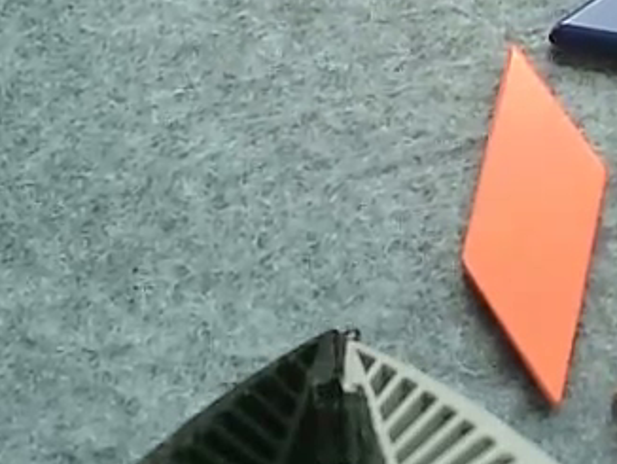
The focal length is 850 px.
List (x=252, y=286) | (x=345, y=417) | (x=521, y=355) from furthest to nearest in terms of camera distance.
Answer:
(x=252, y=286) > (x=521, y=355) > (x=345, y=417)

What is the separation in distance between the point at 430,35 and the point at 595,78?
0.038 m

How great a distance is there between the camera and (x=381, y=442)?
0.106m

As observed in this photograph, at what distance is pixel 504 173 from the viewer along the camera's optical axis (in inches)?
6.78

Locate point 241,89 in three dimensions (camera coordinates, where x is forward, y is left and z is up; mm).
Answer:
(196, 15, 32)

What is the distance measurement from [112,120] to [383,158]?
63 mm

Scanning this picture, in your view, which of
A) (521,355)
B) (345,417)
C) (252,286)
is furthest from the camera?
(252,286)

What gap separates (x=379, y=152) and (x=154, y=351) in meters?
0.065

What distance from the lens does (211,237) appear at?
0.191 meters

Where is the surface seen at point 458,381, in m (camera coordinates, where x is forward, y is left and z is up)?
(0.176, -0.031, -0.031)

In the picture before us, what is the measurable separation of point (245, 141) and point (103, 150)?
1.29 inches

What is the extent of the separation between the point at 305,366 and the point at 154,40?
0.343 feet

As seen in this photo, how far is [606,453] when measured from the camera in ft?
0.552

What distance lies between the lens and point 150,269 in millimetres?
192

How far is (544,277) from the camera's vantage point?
167 mm

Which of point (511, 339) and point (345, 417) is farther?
point (511, 339)

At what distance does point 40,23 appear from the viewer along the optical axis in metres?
0.208

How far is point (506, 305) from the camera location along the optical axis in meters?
0.167

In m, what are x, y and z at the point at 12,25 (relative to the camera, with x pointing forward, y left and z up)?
(0.209, 0.069, 0.049)

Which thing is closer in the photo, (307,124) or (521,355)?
(521,355)

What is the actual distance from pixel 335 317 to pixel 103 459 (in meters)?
0.057

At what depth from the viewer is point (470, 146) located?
0.606 ft

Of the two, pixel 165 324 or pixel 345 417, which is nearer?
pixel 345 417
